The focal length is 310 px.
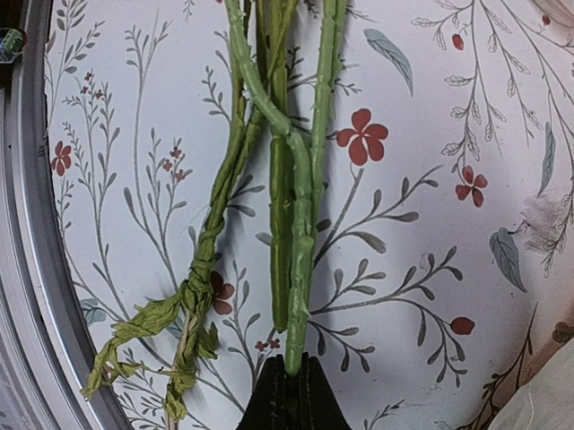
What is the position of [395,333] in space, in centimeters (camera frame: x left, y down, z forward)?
(-3.9, 4.4, 10.2)

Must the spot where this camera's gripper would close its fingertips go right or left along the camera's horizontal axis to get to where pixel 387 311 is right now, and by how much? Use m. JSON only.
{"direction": "right", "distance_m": 0.034}

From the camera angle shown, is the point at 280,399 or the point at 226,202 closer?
the point at 280,399

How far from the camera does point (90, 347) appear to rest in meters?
0.110

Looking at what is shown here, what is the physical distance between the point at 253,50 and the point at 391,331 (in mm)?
118

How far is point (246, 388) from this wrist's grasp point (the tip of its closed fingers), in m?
0.026

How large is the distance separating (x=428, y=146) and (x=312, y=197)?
48mm

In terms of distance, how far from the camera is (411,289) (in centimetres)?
10.2

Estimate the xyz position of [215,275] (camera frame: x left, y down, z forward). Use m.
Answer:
(0.026, 0.022, 0.106)

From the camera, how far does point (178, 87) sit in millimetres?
107

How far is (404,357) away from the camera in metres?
0.102

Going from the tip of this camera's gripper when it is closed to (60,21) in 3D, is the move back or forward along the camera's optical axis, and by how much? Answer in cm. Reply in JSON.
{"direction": "forward", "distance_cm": 1.8}

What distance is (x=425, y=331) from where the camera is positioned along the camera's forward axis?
10.1 centimetres

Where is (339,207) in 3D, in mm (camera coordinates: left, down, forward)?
(-17, -2, 104)

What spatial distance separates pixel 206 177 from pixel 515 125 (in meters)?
0.126

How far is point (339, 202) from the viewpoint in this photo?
0.104 metres

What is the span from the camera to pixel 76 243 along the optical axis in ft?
0.358

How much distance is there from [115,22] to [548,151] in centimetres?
20.6

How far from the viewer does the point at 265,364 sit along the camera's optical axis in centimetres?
8.6

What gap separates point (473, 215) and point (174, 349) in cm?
12.6

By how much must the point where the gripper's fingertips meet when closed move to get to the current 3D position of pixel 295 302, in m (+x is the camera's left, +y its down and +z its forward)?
(-0.001, -0.025, -0.002)

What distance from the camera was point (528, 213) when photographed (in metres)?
0.099

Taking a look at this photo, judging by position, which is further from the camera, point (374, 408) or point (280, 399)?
point (374, 408)

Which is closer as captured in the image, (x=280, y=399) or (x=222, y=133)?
(x=280, y=399)

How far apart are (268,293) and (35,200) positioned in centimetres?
11.9
